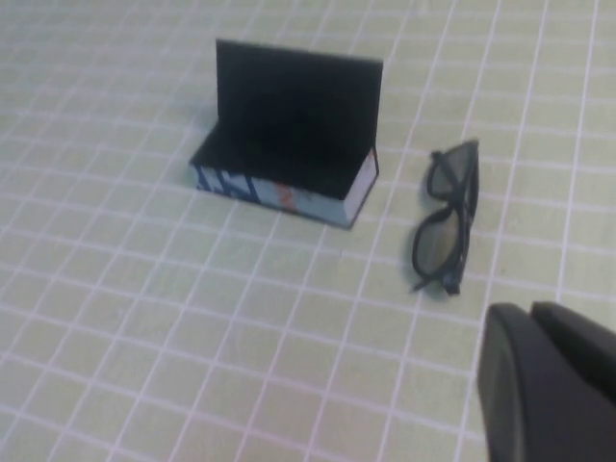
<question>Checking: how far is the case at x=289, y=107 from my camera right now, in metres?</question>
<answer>0.514</answer>
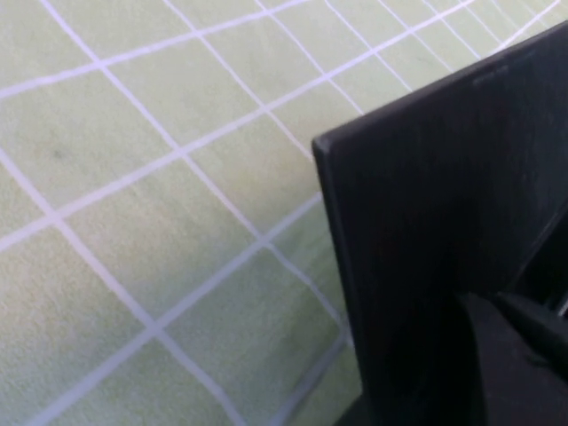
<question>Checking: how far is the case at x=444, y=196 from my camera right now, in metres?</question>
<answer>0.102</answer>
